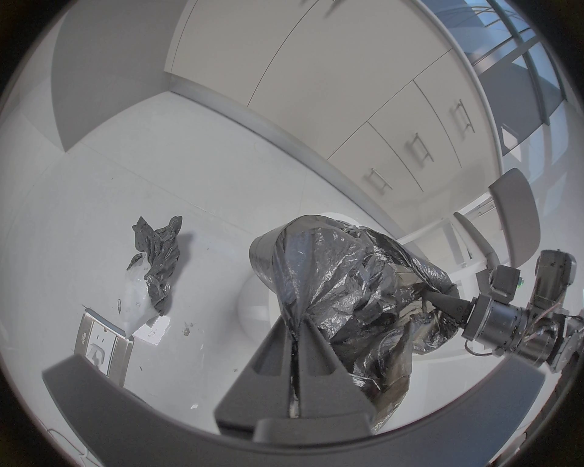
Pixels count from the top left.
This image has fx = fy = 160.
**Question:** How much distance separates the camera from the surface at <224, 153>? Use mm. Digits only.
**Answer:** 471

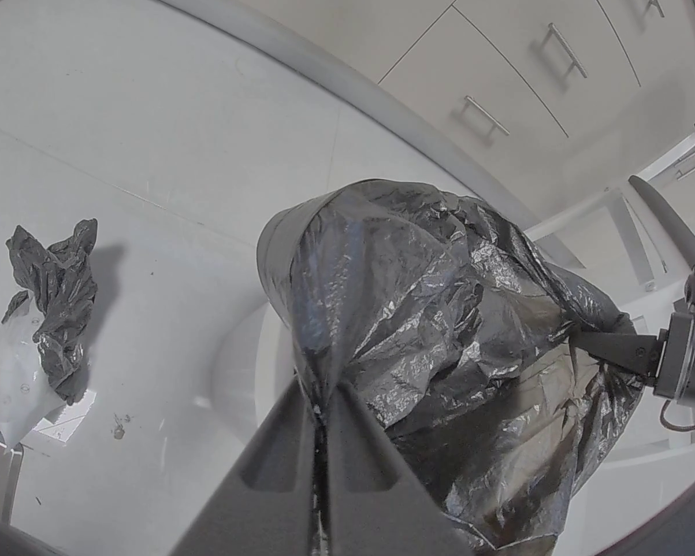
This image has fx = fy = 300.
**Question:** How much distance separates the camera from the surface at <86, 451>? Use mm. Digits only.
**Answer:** 217

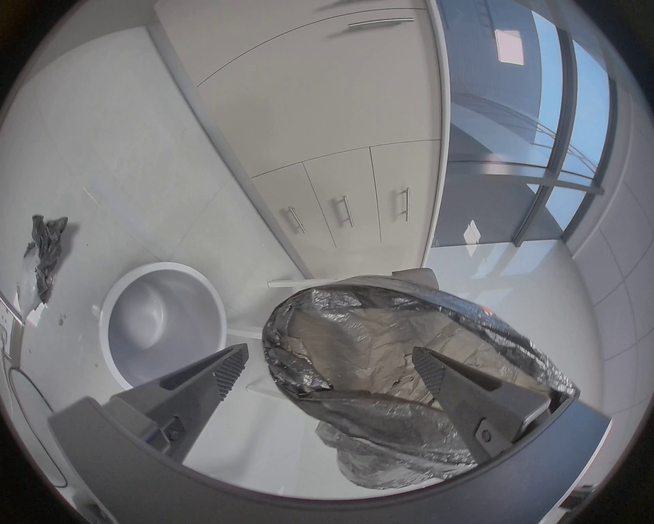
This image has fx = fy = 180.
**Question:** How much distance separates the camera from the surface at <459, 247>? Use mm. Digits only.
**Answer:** 1487

